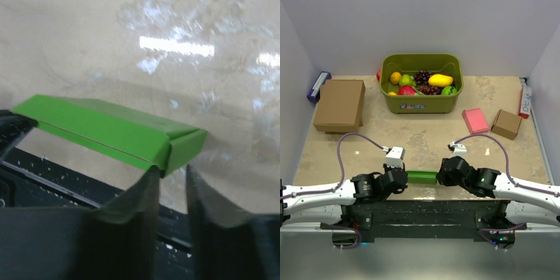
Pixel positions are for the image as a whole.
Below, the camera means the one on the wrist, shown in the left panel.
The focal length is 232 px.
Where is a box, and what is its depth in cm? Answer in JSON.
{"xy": [105, 130], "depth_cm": 15.3}
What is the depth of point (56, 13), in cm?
26.6
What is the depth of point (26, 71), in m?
0.299
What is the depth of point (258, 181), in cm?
20.6
